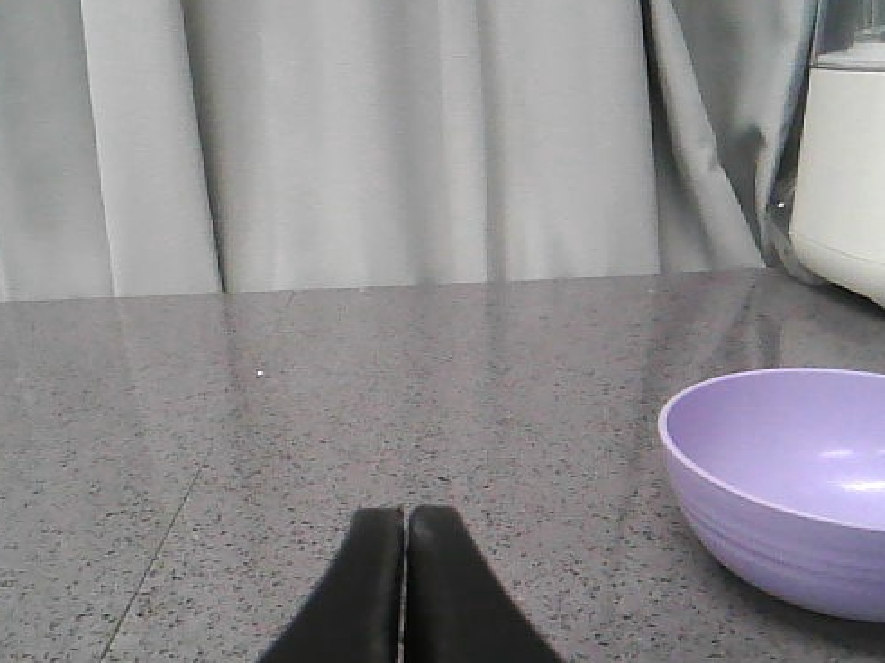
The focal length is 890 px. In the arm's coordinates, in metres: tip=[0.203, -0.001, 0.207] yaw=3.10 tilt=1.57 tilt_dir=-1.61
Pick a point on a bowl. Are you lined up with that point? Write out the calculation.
Bowl: pixel (833, 487)
Going straight down, the gripper lands: below the picture
Gap right in the picture ≈ 0.177 m
Gap up in the picture ≈ 0.217 m
Picture right, in the arm's axes = (cos(yaw), sin(yaw)) = (cos(3.10), sin(3.10)) = (-0.999, 0.042)
Picture up, in the arm's axes = (-sin(yaw), cos(yaw)) = (-0.042, -0.999)
Move = gap right × picture right + gap up × picture up = 0.177 × (-0.999, 0.042) + 0.217 × (-0.042, -0.999) = (-0.186, -0.209) m
Goal = tip + move = (0.203, -0.001) + (-0.186, -0.209) = (0.017, -0.210) m
Length of the move = √((-0.186)² + (-0.209)²) = 0.280 m
Lined up (within 0.02 m)? 0.280 ≥ 0.02, so no
